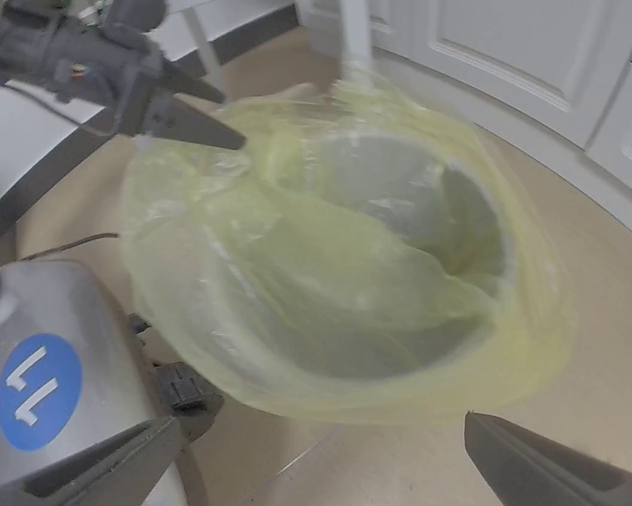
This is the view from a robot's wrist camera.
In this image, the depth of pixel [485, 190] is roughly 8.4 in.
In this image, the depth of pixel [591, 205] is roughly 18.0 in.
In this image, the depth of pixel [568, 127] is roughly 16.5 in.
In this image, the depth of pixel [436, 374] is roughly 6.4 in.
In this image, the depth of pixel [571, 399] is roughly 12.5 in.
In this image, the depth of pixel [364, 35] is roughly 12.1 in.
